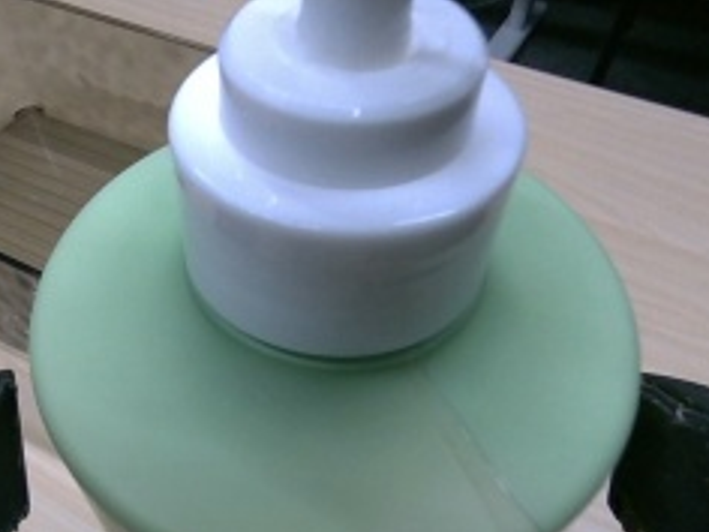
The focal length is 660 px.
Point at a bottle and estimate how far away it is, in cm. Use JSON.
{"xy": [334, 335], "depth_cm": 6.2}
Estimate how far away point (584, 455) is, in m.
0.063
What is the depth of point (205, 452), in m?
0.063
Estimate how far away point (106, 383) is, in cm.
6.8
